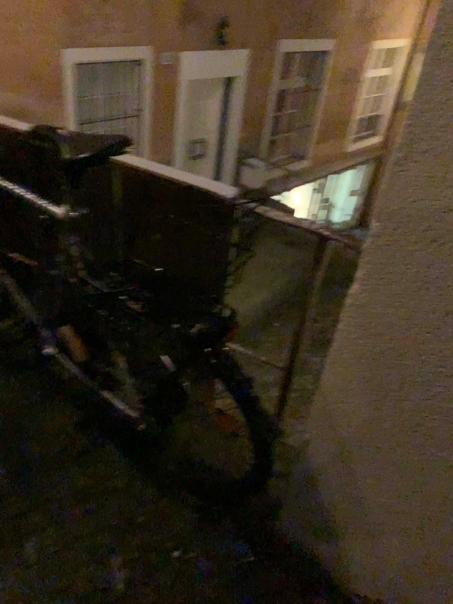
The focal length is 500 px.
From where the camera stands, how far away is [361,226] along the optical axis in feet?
3.14

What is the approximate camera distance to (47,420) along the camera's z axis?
1720mm

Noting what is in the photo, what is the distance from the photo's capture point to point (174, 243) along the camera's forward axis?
149 cm

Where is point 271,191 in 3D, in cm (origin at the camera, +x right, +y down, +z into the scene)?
(11, -25, 121)

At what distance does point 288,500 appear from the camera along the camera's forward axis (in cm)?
157

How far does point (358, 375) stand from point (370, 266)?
252 mm

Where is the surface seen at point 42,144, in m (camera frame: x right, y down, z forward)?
(-0.56, -0.46, 1.52)

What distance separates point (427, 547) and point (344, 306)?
0.58 m

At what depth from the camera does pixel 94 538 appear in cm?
140

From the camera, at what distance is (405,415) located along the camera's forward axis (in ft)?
3.32

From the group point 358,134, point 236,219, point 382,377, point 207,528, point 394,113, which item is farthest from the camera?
point 207,528

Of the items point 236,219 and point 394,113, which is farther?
point 236,219

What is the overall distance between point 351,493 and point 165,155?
100 centimetres

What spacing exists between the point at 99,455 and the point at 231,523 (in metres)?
0.48

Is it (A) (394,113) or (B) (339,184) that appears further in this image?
(B) (339,184)

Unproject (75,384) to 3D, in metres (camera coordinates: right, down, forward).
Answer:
(-0.56, 0.33, 1.86)

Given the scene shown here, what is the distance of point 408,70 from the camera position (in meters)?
0.74

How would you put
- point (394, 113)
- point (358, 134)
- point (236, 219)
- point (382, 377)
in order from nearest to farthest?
point (394, 113)
point (358, 134)
point (382, 377)
point (236, 219)

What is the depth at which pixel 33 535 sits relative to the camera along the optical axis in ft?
4.55

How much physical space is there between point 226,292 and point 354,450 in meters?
0.47

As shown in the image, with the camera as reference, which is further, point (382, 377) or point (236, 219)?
point (236, 219)

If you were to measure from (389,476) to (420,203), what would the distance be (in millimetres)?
616

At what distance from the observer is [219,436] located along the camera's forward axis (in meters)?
1.65
